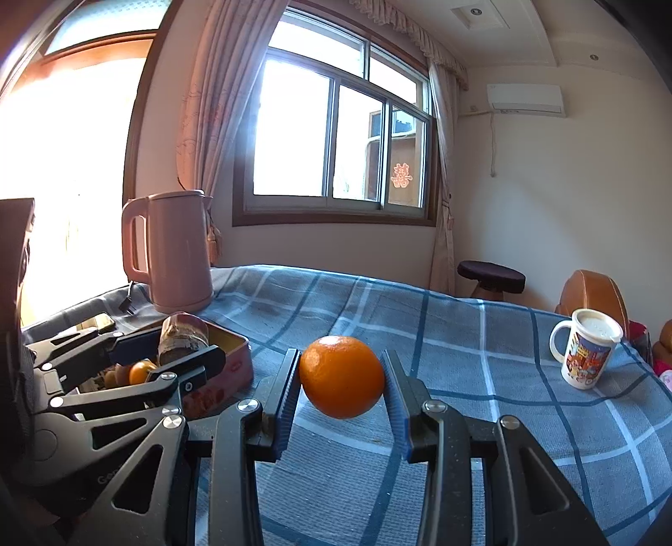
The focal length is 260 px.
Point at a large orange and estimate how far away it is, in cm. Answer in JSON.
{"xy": [341, 374], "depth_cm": 9.6}
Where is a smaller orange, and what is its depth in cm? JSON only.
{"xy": [138, 374], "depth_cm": 17.0}
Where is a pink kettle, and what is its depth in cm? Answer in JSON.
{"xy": [178, 279], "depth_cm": 41.2}
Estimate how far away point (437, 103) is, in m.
1.714
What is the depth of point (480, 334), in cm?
35.9
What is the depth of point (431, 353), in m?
0.341
